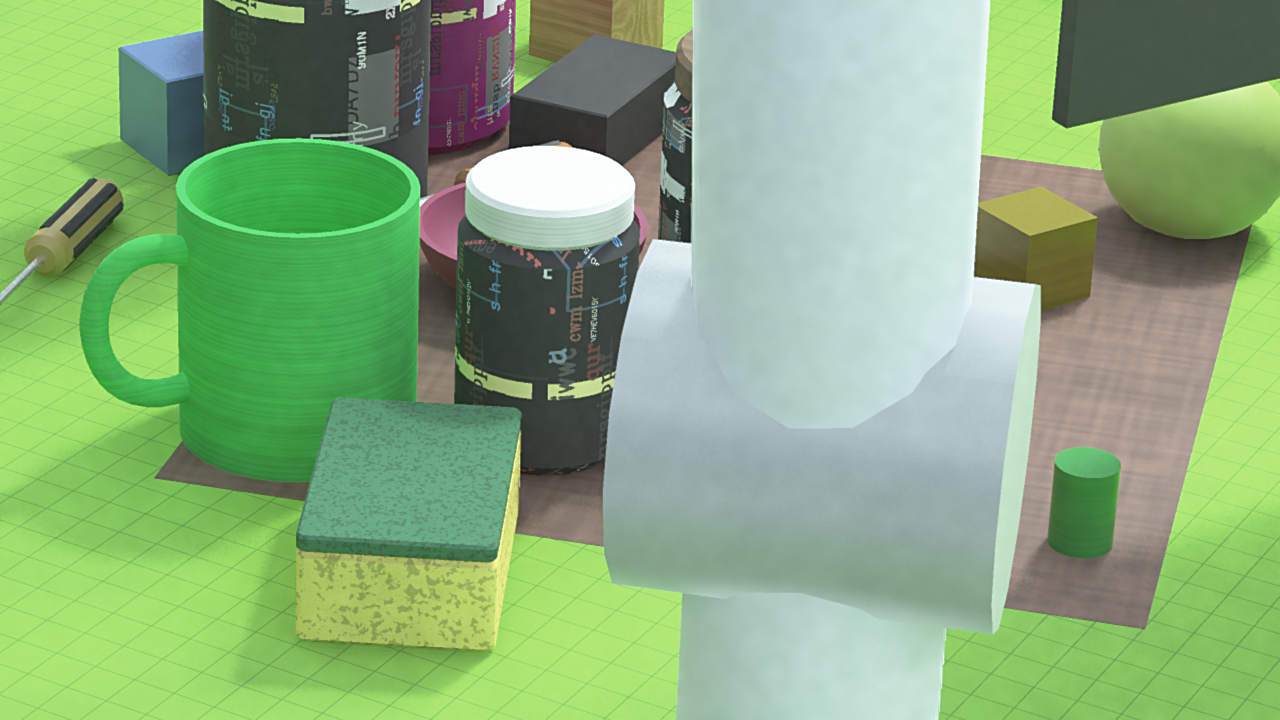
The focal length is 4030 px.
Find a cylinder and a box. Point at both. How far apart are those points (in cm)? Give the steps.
Cylinder: at (1083, 502), depth ~ 134.9 cm
Box: at (596, 99), depth ~ 162.7 cm
Difference in the image plane ~ 22.6 cm
Depth difference = 162.7 - 134.9 = 27.8 cm
Total distance = sqrt(difference in the image plane**2 + depth difference**2) = sqrt(22.6**2 + 27.8**2) = 35.8 cm
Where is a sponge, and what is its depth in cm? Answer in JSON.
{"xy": [409, 525], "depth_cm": 128.0}
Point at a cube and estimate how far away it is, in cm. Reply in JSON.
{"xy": [1037, 244], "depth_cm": 151.6}
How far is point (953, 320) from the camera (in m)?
1.009
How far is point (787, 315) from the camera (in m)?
0.991
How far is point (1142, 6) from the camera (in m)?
1.330
